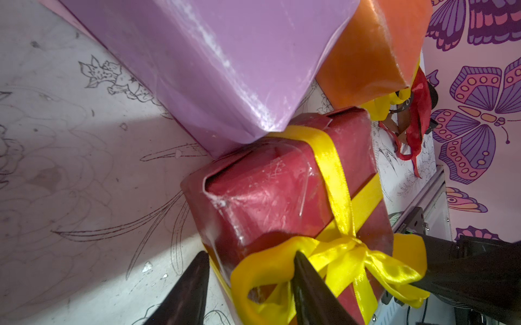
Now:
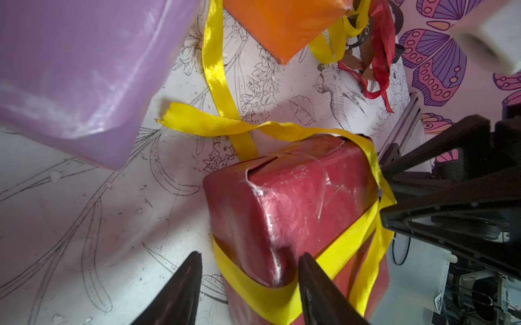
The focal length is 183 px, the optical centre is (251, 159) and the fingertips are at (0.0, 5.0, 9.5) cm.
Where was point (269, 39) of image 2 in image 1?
[333, 91]
